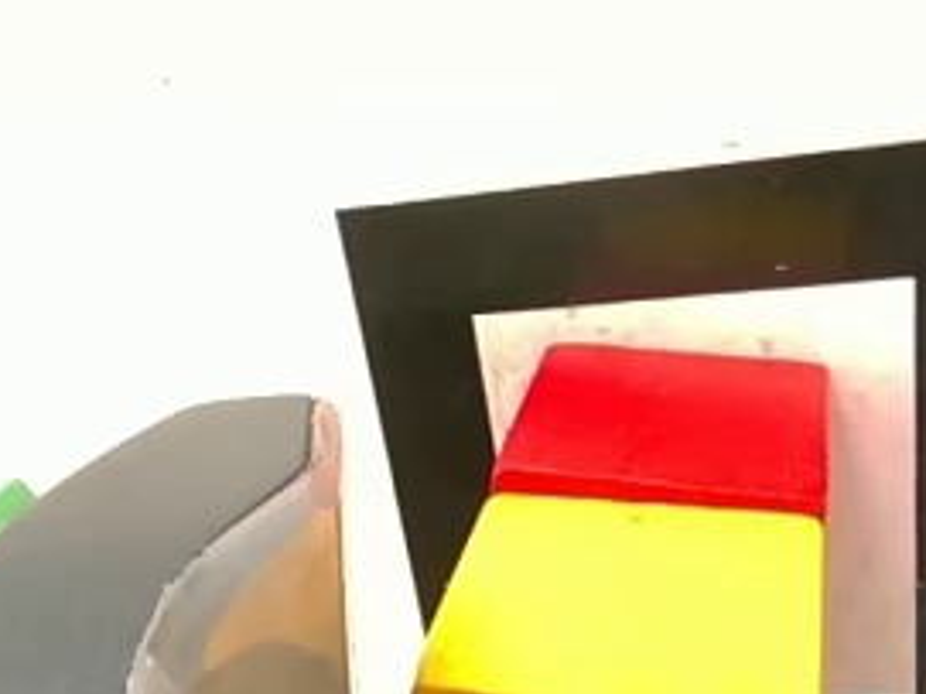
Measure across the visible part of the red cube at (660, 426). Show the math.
Physical size: about 4.0 cm
Endpoints: (518, 416), (828, 439)
Apparent size = sqrt((828 - 518)^2 + (439 - 416)^2) = 311 px
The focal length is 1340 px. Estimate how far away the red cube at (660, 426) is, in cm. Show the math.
Depth = focal length * physical size / apparent size = 1340 * 4.0 / 311 = 17.2 cm
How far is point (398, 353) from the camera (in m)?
0.207
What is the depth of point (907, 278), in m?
0.177
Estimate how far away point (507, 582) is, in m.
0.150
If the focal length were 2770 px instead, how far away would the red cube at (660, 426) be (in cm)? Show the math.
Depth = focal length * physical size / apparent size = 2770 * 4.0 / 311 = 35.6 cm
